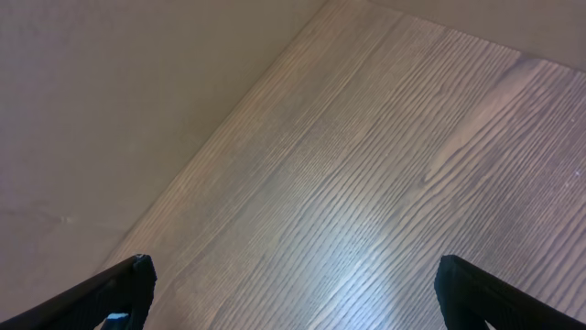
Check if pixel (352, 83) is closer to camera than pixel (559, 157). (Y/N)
N.

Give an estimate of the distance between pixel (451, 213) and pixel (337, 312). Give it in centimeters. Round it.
21 centimeters.

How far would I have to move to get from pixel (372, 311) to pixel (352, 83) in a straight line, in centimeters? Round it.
37 centimeters.

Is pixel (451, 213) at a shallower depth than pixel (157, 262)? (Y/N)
Y.

